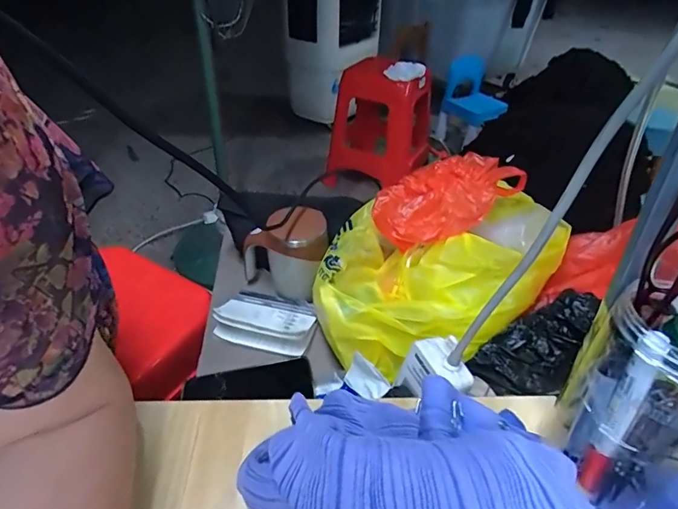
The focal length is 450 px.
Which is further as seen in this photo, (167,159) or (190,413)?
(167,159)

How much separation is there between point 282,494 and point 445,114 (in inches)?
101.43

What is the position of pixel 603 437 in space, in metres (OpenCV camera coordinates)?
(0.171, 0.118, 0.289)

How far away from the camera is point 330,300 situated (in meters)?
0.55

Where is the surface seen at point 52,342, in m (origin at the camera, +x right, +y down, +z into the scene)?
(-0.149, 0.046, 0.233)

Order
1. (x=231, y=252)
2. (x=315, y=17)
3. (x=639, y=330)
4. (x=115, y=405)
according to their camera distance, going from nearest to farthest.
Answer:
(x=639, y=330) → (x=115, y=405) → (x=231, y=252) → (x=315, y=17)

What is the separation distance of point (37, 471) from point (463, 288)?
0.46 meters

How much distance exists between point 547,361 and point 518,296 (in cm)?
8.6

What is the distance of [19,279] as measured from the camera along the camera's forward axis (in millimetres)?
195

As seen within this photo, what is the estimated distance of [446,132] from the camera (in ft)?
8.83

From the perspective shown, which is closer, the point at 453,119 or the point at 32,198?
the point at 32,198

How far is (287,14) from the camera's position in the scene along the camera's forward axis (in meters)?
2.54

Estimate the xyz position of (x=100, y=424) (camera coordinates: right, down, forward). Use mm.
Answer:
(-155, 111, 291)

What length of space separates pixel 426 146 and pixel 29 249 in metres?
2.26

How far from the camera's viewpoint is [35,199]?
0.618ft

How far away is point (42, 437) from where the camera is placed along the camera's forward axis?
281 mm

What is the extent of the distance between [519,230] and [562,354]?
0.20 meters

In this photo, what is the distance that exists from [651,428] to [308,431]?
210 millimetres

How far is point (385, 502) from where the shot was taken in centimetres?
20.2

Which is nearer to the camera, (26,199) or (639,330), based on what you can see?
(26,199)

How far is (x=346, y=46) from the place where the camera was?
2.47m

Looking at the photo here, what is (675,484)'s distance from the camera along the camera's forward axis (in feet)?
1.06

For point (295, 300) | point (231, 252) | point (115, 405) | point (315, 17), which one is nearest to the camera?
point (115, 405)
